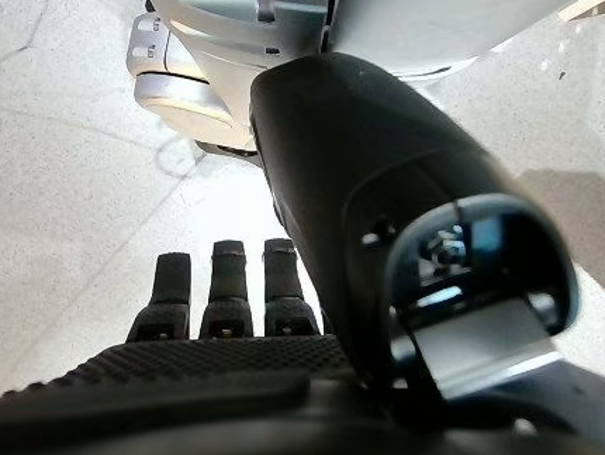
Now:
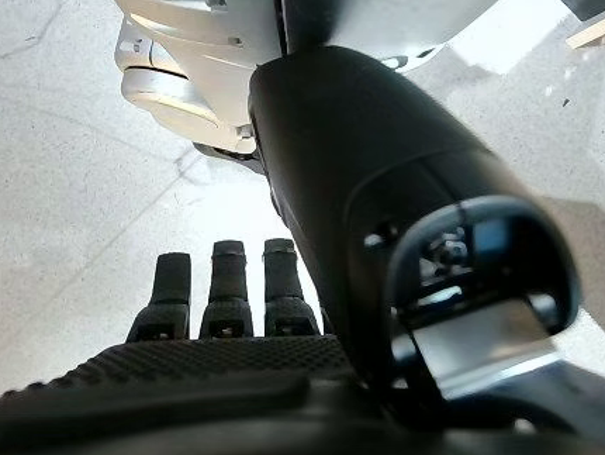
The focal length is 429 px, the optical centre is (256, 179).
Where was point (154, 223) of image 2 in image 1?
[162, 225]
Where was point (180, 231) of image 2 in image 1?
[189, 231]
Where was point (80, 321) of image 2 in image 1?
[97, 328]
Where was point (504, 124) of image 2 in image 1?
[502, 101]
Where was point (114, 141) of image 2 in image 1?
[116, 146]
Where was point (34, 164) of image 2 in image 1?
[37, 174]
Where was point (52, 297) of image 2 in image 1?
[67, 306]
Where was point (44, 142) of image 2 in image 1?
[45, 152]
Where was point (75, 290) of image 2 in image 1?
[89, 298]
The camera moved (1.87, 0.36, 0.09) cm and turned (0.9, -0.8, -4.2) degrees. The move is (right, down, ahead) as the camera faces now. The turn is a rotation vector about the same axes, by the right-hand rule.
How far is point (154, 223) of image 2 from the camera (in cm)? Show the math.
Same point in image 1: (162, 225)
Lens distortion: small
Corrected for the turn = (162, 225) rotated by (-0.9, 0.8, 4.2) degrees = (165, 225)
Parallax in x = 165 − 154 = 11 px
Pixels from centre = 165 − 256 = -91 px
Depth = (focal length × move right − pixels from centre × move ahead) ÷ parallax = (429 × 1.87 − (-91) × 0.09) ÷ 11 = (802.23 − (-8.19)) ÷ 11 = 810.42 ÷ 11 = 73.7 cm
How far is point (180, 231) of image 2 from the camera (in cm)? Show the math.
Same point in image 1: (189, 231)
Lens distortion: small
Corrected for the turn = (189, 231) rotated by (-0.9, 0.8, 4.2) degrees = (191, 233)
Parallax in x = 191 − 180 = 11 px
Pixels from centre = 191 − 256 = -65 px
Depth = (focal length × move right − pixels from centre × move ahead) ÷ parallax = (429 × 1.87 − (-65) × 0.09) ÷ 11 = (802.23 − (-5.85)) ÷ 11 = 808.08 ÷ 11 = 73.5 cm
